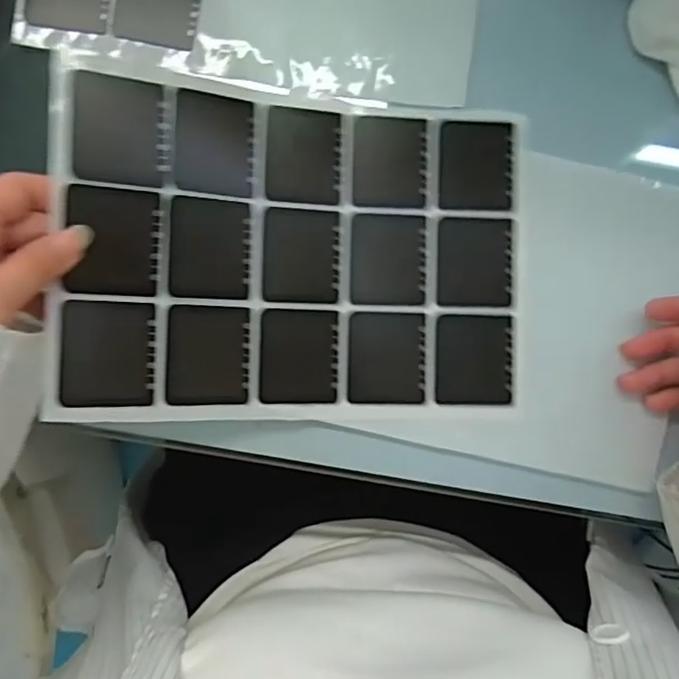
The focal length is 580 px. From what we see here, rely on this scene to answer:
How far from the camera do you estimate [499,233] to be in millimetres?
360

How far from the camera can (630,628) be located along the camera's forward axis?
0.291m

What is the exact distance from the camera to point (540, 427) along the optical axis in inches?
14.09

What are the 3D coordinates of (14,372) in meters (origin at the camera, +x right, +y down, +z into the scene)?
(-0.151, 0.015, 0.262)

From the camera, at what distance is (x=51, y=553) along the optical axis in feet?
1.755

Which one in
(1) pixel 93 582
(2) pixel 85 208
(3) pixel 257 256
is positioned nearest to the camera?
(2) pixel 85 208

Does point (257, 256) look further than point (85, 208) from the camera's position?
Yes

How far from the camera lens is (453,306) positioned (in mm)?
355

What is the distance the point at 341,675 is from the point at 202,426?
0.143 metres

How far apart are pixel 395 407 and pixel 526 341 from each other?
0.089m

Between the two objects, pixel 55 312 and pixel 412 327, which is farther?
pixel 412 327

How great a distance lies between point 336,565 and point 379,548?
0.134 ft

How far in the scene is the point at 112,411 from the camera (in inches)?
11.93

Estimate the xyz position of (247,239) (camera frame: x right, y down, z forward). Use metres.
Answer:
(-0.054, -0.058, 0.331)

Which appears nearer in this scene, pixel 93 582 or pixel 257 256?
pixel 257 256

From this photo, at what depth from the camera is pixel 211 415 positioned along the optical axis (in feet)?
1.068

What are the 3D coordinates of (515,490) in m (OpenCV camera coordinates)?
(0.103, 0.089, 0.353)

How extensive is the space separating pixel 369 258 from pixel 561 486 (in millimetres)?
177

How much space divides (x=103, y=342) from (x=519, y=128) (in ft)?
0.902

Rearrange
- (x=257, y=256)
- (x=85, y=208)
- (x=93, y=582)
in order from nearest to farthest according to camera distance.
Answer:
(x=85, y=208)
(x=257, y=256)
(x=93, y=582)

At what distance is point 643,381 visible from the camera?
35.9 cm

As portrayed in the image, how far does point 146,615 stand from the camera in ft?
1.028

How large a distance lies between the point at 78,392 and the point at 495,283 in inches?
9.68
